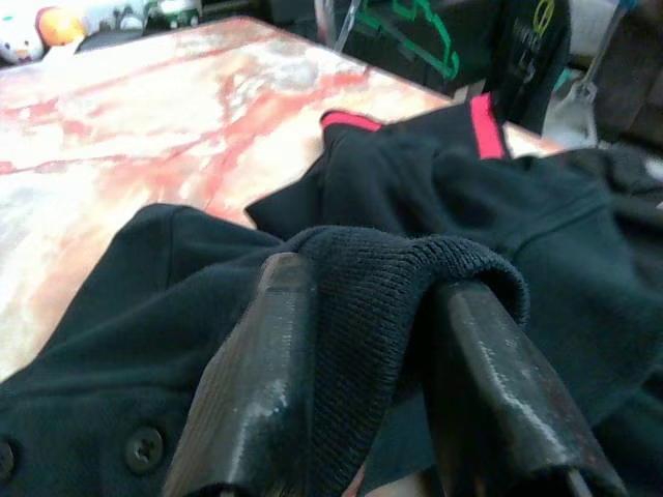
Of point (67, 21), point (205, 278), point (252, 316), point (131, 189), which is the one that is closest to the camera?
point (252, 316)

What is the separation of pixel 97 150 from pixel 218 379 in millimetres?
386

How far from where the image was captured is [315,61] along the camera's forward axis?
1.722ft

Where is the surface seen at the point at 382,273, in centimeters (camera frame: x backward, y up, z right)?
(-7.8, -0.5, 0.9)

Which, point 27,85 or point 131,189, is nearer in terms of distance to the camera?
point 131,189

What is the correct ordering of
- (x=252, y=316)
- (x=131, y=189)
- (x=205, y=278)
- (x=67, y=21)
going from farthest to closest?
(x=67, y=21) > (x=131, y=189) > (x=205, y=278) > (x=252, y=316)

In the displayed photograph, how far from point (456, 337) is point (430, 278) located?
0.014m

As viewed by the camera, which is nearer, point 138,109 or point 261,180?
point 261,180

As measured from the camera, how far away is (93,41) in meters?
0.926

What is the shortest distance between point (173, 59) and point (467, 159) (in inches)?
19.67

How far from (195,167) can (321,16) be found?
0.435 meters

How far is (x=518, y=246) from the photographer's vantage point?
15.2cm

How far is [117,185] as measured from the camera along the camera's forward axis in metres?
0.330

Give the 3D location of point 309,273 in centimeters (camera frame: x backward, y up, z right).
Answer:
(-8.6, -0.5, -0.5)

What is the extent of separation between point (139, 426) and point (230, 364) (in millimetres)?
90

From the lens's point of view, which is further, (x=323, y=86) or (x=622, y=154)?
(x=323, y=86)

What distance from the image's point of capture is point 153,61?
550 mm

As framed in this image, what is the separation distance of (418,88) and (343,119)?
0.140 metres

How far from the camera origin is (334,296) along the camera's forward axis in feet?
0.279

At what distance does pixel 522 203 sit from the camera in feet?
0.574

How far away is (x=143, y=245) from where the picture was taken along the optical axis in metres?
0.204

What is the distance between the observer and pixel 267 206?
0.821 feet

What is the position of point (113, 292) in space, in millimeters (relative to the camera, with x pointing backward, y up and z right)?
(-201, -21, -107)
